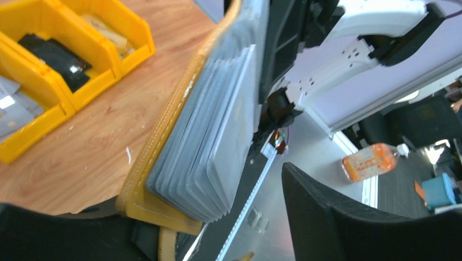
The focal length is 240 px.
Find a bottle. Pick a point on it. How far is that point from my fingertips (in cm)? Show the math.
Where the fingertips would meet: at (234, 162), depth: about 14.9 cm
Bottle: at (372, 161), depth: about 76.2 cm
Forward = object depth - fingertip depth = 76.2 - 14.9 = 61.3 cm
Right of the fingertips: about 45.0 cm
Down from the fingertips: about 7.6 cm
Straight-line distance = sqrt(forward^2 + right^2 + down^2) = sqrt(61.3^2 + 45.0^2 + 7.6^2) = 76.4 cm
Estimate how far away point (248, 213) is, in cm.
53.5
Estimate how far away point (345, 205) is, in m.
0.08
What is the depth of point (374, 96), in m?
0.79
